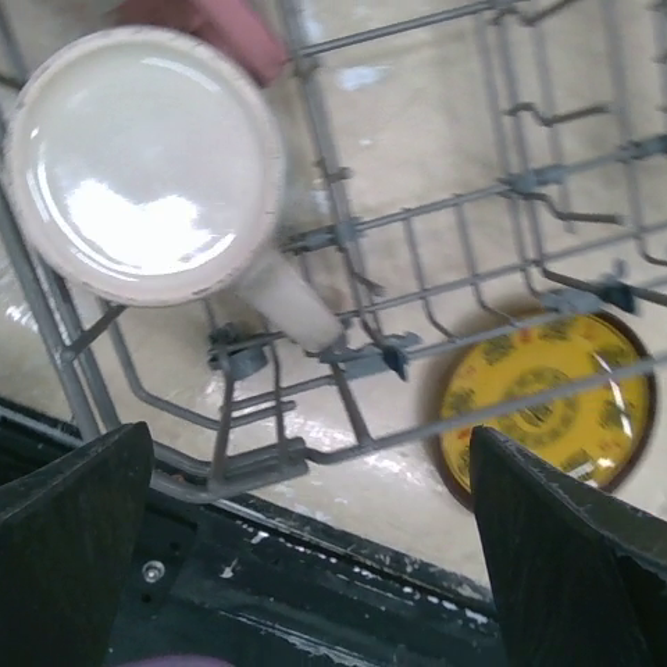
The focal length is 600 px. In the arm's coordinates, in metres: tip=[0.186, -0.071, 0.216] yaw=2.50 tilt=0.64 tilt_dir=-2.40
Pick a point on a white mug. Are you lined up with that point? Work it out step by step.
White mug: at (145, 149)
Spot straight below the gripper: (273, 303)
Error right in the image ≈ -0.040 m
Error up in the image ≈ 0.070 m
Image right, in the arm's axes = (cos(yaw), sin(yaw)) = (cos(2.50), sin(2.50)) = (-0.801, 0.598)
Image up, in the arm's axes = (-sin(yaw), cos(yaw)) = (-0.598, -0.801)
Move = error right × image right + error up × image up = -0.040 × (-0.801, 0.598) + 0.070 × (-0.598, -0.801) = (-0.010, -0.080) m
New position = tip + move = (0.186, -0.071) + (-0.010, -0.080) = (0.176, -0.151) m
Distance to move = √((-0.010)² + (-0.080)²) = 0.081 m
Lined up (within 0.02 m)? 0.081 ≥ 0.02, so no
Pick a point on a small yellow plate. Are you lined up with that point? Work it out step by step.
Small yellow plate: at (587, 431)
Spot straight below the gripper: (273, 303)
Error right in the image ≈ 0.206 m
Error up in the image ≈ -0.088 m
Image right, in the arm's axes = (cos(yaw), sin(yaw)) = (cos(2.50), sin(2.50)) = (-0.801, 0.598)
Image up, in the arm's axes = (-sin(yaw), cos(yaw)) = (-0.598, -0.801)
Move = error right × image right + error up × image up = 0.206 × (-0.801, 0.598) + (-0.088) × (-0.598, -0.801) = (-0.112, 0.194) m
New position = tip + move = (0.186, -0.071) + (-0.112, 0.194) = (0.074, 0.123) m
Distance to move = √((-0.112)² + 0.194²) = 0.224 m
Lined up (within 0.02 m)? 0.224 ≥ 0.02, so no
